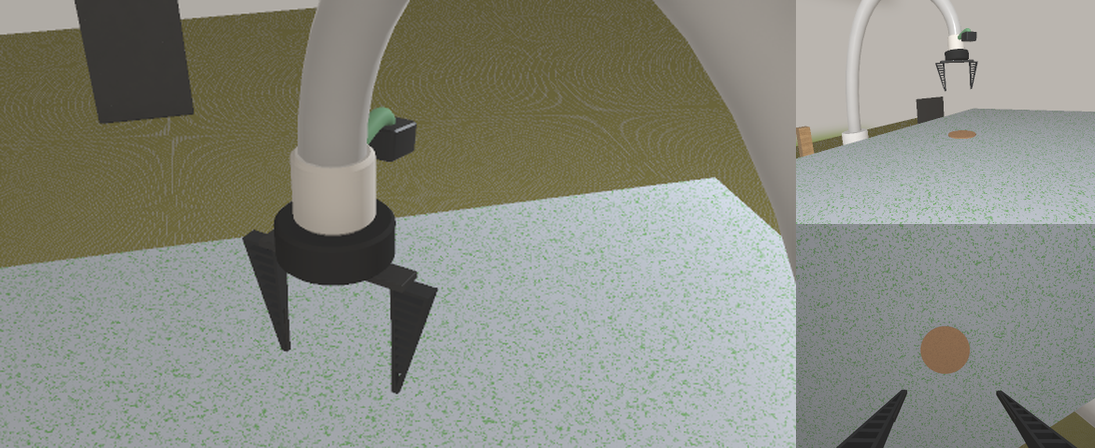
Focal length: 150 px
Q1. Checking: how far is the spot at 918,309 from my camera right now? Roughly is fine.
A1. 29 centimeters

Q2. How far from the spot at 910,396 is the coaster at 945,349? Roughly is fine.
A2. 13 centimeters

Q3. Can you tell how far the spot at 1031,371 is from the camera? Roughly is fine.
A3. 31 centimeters

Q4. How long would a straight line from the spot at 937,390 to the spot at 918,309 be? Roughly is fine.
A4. 18 centimeters

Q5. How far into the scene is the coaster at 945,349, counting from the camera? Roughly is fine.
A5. 30 centimeters

